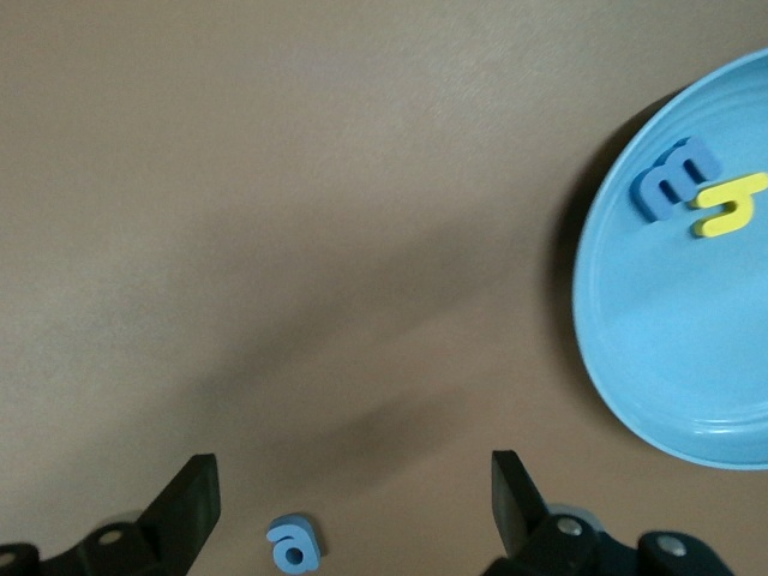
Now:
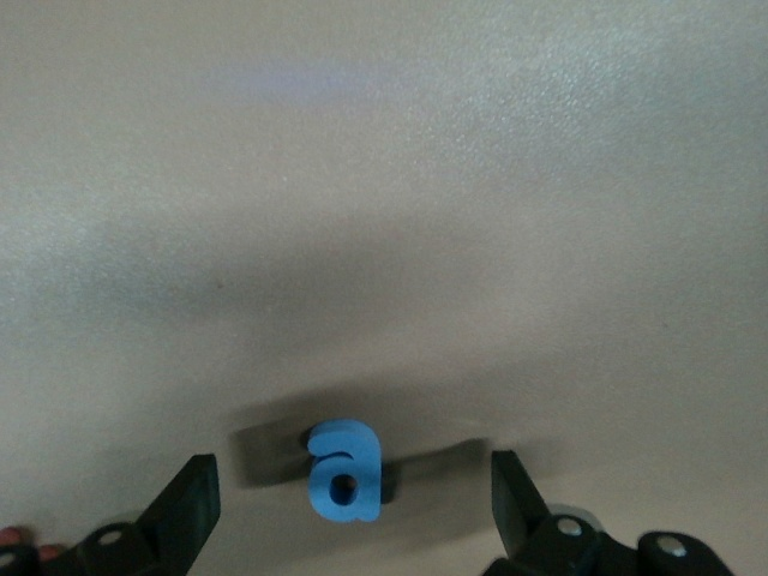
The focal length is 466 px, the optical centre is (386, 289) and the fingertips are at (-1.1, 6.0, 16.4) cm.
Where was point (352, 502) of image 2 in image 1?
[301, 562]
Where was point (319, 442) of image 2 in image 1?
[274, 532]
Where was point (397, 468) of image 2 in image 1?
[326, 536]
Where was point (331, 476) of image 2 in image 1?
[285, 549]
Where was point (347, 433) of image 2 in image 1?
[292, 525]
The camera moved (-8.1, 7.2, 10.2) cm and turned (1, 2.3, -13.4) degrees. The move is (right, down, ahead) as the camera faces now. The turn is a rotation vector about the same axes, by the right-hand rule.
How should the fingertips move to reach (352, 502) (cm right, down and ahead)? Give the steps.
Match in image 1: (301, 562)
Lens distortion: small
With the camera's turn undone = (301, 562) rotated by (-1, -2.3, 13.4) degrees = (217, 546)
Parallax in x = 217 - 352 = -135 px
Pixels from centre = 217 - 386 = -169 px
Depth = (focal length · move right - pixels from centre · move ahead) / parallax = (466 · (-8.1) - (-169) · 10.2) / (-135) = (-3774.6 - (-1723.8)) / (-135) = -2050.8 / (-135) = 15.2 cm
Right of the camera = (x - centre x) · depth / focal length = (352 - 386) · 15.2 / 466 = -1.1 cm
Down from the camera = (y - centre y) · depth / focal length = (502 - 289) · 15.2 / 466 = 6.9 cm
Offset = (right, down, depth) - fingertips = (-1.1, 6.9, 15.2) - (-1.1, 6.0, 16.4) = (0.0, 0.9, -1.2) cm
Between the fingers? yes
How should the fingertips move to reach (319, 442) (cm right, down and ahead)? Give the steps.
Match in image 1: (274, 532)
Lens distortion: small
With the camera's turn undone = (274, 532) rotated by (-1, -2.3, 13.4) degrees = (197, 510)
Parallax in x = 197 - 319 = -122 px
Pixels from centre = 197 - 386 = -189 px
Depth = (focal length · move right - pixels from centre · move ahead) / parallax = (466 · (-8.1) - (-189) · 10.2) / (-122) = (-3774.6 - (-1927.8)) / (-122) = -1846.8 / (-122) = 15.1 cm
Right of the camera = (x - centre x) · depth / focal length = (319 - 386) · 15.1 / 466 = -2.2 cm
Down from the camera = (y - centre y) · depth / focal length = (442 - 289) · 15.1 / 466 = 5.0 cm
Offset = (right, down, depth) - fingertips = (-2.2, 5.0, 15.1) - (-1.1, 6.0, 16.4) = (-1.1, -1.0, -1.3) cm
Between the fingers? maybe
